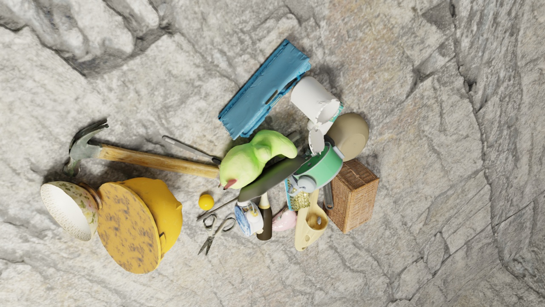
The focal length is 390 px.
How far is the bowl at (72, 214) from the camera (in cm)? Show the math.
Edges: (43, 184), (93, 235)
Real span ~ 14.8 cm
Span in the image = sqrt((93 - 43)**2 + (235 - 184)**2) = 71 px
Depth = focal length * real span / span in the image = 390 * 14.8 / 71 = 81.3 cm
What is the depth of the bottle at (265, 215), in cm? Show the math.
Edges: (267, 192), (264, 240)
Real span ~ 13.6 cm
Span in the image = sqrt((267 - 264)**2 + (240 - 192)**2) = 48 px
Depth = focal length * real span / span in the image = 390 * 13.6 / 48 = 110.5 cm
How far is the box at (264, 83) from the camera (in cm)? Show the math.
Edges: (301, 52), (228, 133)
Real span ~ 23.7 cm
Span in the image = sqrt((301 - 228)**2 + (133 - 52)**2) = 109 px
Depth = focal length * real span / span in the image = 390 * 23.7 / 109 = 84.8 cm
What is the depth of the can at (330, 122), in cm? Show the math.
Edges: (307, 128), (343, 106)
Real span ~ 10.9 cm
Span in the image = sqrt((343 - 307)**2 + (128 - 106)**2) = 42 px
Depth = focal length * real span / span in the image = 390 * 10.9 / 42 = 101.2 cm
